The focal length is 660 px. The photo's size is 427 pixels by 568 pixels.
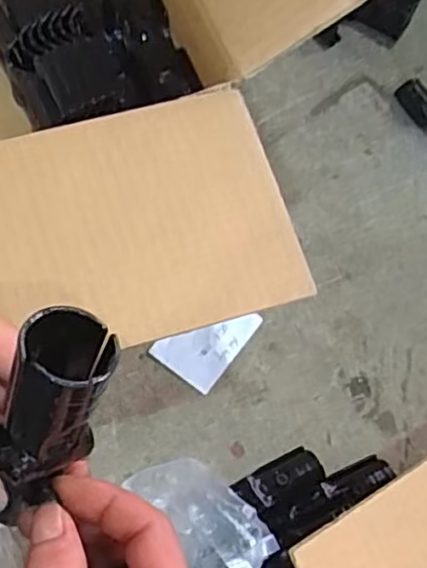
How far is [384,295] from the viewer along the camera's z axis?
695 millimetres

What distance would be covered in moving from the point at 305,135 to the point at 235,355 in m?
0.267

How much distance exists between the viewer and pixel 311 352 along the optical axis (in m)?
0.655

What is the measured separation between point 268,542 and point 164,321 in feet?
0.523

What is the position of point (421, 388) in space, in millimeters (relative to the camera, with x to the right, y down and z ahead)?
(196, 102, 655)

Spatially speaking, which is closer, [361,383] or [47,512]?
[47,512]

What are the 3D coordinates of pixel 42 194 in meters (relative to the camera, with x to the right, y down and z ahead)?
(-0.094, -0.048, 0.367)

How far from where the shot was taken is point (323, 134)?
2.519ft

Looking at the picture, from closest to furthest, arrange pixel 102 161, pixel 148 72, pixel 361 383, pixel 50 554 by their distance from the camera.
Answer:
pixel 50 554 → pixel 102 161 → pixel 148 72 → pixel 361 383

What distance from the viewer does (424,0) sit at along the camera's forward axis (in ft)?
2.839

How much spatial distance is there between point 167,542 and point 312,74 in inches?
25.90

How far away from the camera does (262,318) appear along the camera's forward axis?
2.162ft

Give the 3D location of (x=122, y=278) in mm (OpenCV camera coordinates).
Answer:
(-50, -2, 360)

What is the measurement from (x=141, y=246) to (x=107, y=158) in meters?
0.055

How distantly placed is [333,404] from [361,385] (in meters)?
0.034

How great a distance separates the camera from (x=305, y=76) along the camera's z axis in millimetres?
798

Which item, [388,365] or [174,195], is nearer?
[174,195]

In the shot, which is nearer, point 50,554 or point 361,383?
point 50,554

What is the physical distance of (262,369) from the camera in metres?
0.638

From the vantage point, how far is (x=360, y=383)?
25.52 inches

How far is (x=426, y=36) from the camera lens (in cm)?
84.2

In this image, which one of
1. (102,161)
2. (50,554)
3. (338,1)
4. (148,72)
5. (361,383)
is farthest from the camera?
(361,383)

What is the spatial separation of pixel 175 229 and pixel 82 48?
0.185 metres
